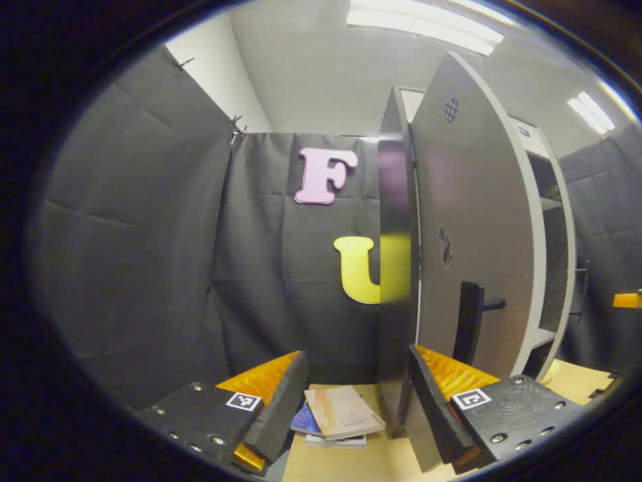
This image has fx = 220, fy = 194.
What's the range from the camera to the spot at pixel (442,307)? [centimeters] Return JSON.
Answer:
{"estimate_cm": 26.9}
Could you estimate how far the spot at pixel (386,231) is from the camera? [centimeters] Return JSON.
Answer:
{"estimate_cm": 59.1}
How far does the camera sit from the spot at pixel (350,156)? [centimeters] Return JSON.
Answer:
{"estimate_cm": 103.4}
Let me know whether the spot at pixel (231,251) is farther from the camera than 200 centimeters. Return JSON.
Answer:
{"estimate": false}
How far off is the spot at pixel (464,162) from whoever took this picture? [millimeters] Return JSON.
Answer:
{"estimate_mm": 206}
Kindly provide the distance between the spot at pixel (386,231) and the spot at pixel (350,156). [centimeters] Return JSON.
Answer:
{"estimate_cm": 65.1}
